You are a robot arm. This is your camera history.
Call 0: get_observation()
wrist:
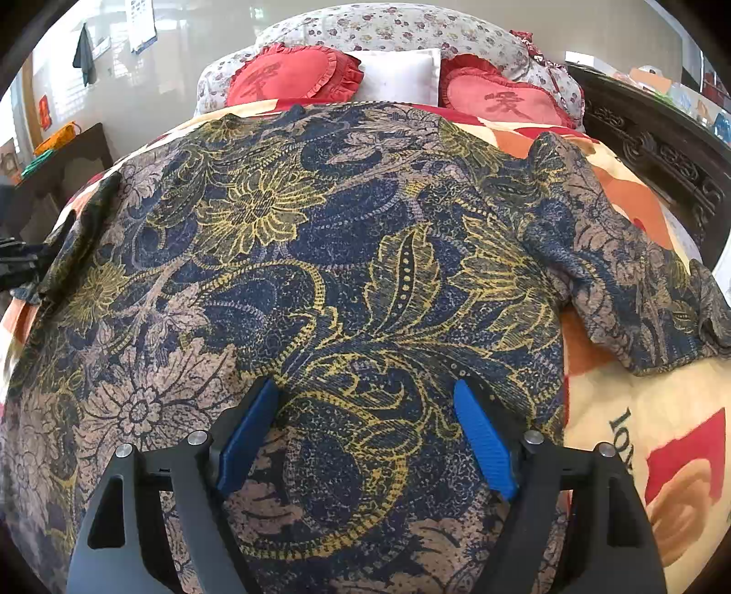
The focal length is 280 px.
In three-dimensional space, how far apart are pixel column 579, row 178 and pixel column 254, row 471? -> 9.4 inches
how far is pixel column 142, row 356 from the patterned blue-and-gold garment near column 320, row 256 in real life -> 4.6 inches
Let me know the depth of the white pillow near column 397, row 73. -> 20.6 inches
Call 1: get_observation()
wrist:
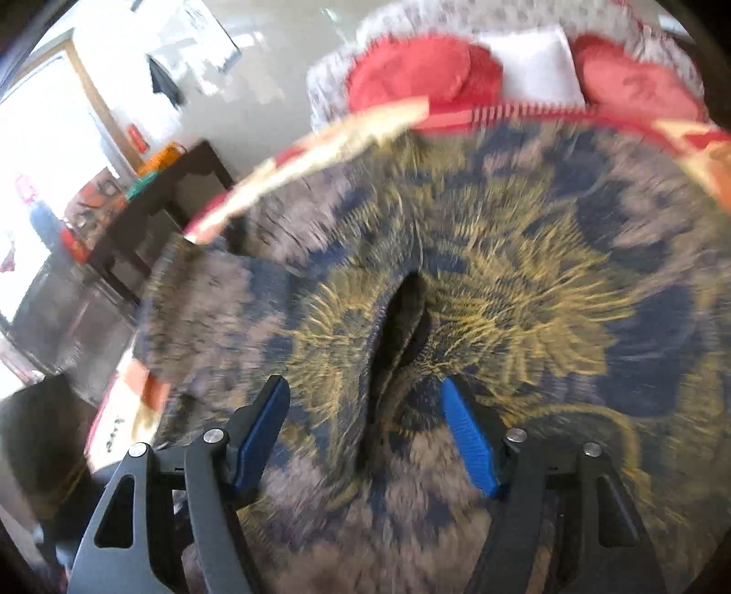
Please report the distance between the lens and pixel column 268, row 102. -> 42.0 inches
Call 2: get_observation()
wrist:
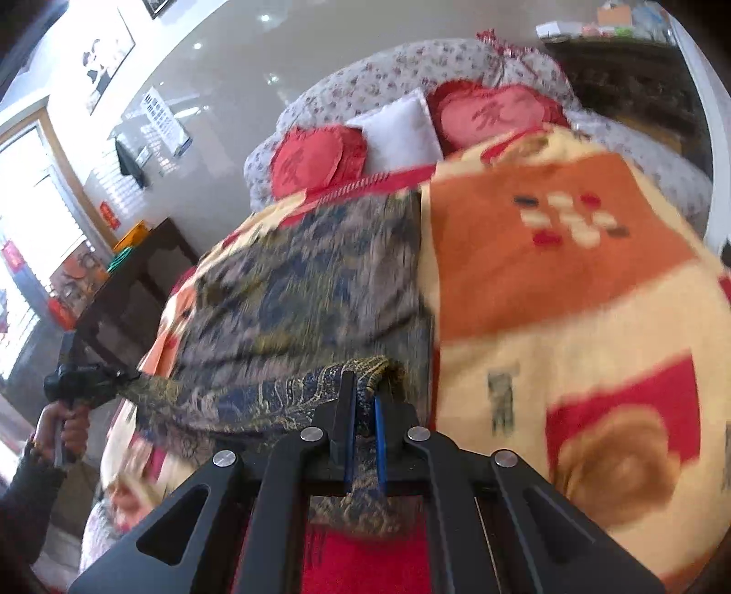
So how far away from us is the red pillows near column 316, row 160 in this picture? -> 29.5 inches
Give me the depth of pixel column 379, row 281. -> 10.5 inches
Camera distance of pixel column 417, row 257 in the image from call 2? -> 10.9 inches
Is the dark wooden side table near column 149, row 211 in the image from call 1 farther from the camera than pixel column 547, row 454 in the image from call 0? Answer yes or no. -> Yes
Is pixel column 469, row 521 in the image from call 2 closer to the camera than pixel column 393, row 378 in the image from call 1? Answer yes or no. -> Yes
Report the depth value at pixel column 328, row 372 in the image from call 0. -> 4.3 inches
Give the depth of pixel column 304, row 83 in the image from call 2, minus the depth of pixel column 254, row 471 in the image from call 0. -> 33.8 inches
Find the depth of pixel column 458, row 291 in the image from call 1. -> 5.8 inches
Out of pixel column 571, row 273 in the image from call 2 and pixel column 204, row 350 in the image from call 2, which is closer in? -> Pixel column 571, row 273 in the image from call 2
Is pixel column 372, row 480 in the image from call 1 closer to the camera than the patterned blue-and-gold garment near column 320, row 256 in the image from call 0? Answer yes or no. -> Yes
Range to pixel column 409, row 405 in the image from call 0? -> 3.9 inches
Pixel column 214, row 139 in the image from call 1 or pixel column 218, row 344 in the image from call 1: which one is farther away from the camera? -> Pixel column 214, row 139 in the image from call 1
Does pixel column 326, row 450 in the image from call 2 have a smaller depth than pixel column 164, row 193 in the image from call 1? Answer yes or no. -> Yes
